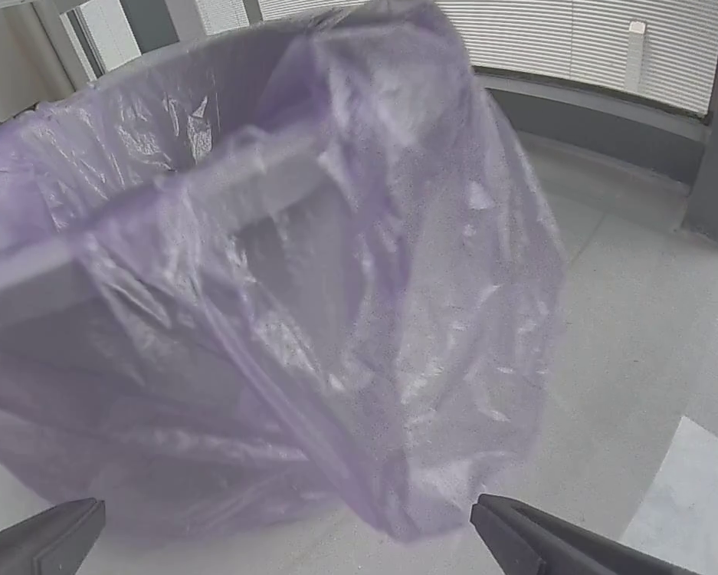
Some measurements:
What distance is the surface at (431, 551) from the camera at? 8.3 inches.
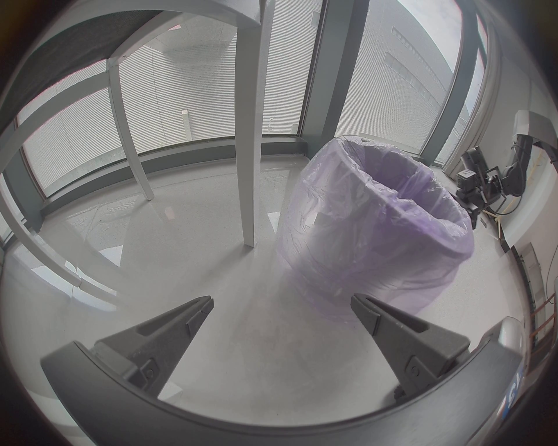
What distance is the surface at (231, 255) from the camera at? 12.3 inches.
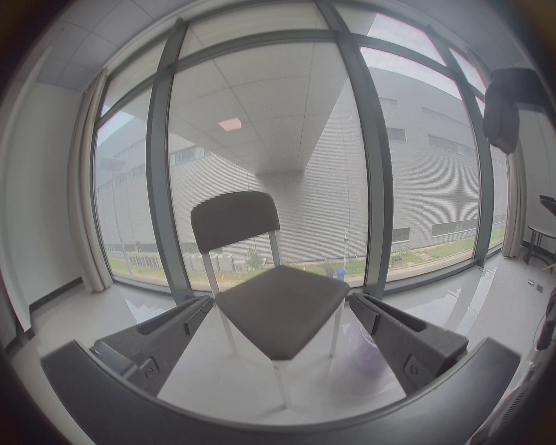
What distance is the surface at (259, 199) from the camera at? 25.5 inches.
